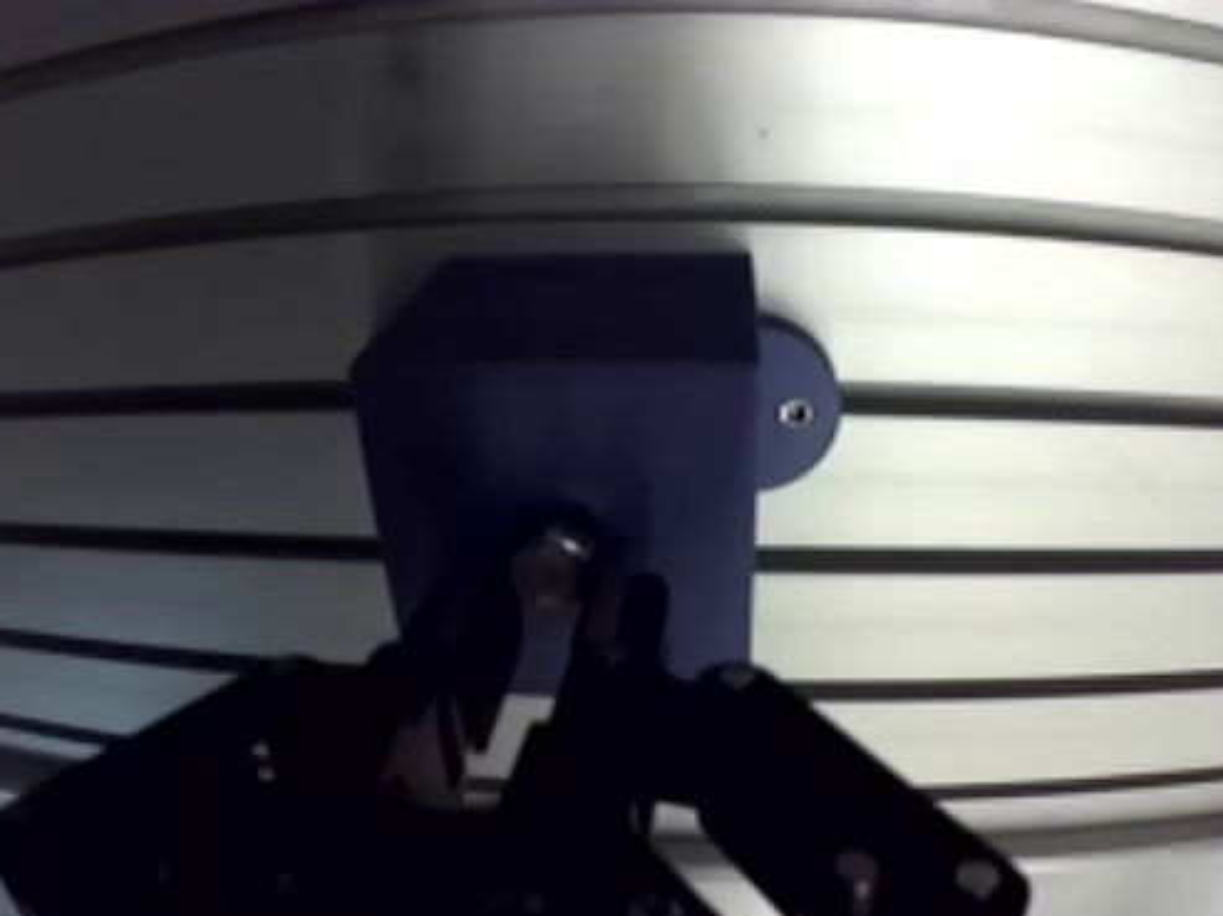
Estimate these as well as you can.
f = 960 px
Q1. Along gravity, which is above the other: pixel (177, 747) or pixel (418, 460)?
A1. pixel (177, 747)

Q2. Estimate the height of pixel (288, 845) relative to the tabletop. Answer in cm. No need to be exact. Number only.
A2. 16

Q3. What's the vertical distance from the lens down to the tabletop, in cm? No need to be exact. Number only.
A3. 22

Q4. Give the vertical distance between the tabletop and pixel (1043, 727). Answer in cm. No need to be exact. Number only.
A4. 0

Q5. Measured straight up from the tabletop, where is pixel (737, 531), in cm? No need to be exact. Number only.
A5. 7

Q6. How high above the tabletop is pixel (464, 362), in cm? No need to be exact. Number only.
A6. 7

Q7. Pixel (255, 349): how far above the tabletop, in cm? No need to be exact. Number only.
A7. 0

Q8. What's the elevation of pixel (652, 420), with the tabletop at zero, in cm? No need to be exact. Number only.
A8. 7

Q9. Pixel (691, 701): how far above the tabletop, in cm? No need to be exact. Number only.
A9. 12

